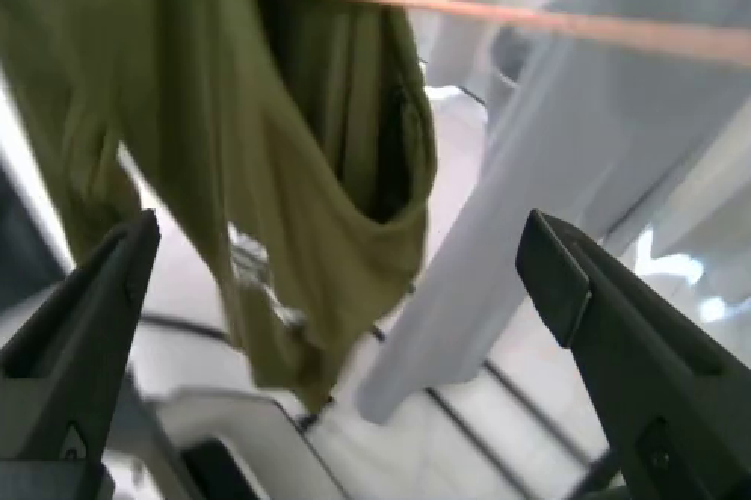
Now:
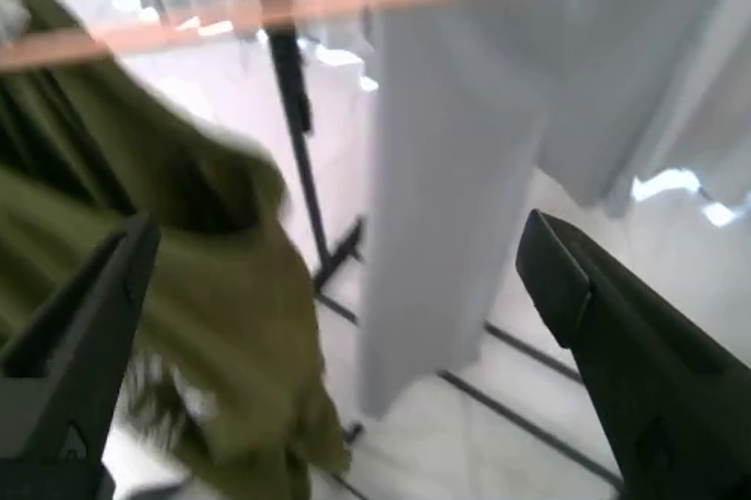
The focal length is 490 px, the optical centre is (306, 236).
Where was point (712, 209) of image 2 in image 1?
[709, 302]
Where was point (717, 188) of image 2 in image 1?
[718, 283]
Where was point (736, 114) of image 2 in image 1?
out of view
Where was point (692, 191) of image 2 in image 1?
[691, 282]
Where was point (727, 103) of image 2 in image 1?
out of view
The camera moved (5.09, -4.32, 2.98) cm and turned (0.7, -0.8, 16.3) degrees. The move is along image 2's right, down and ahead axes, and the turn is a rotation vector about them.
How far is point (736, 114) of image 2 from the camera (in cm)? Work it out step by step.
In image 1: out of view, so can't triangulate
Estimated depth ≈ 100.2 cm
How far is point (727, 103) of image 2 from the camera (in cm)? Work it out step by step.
In image 1: out of view, so can't triangulate
Estimated depth ≈ 99.1 cm
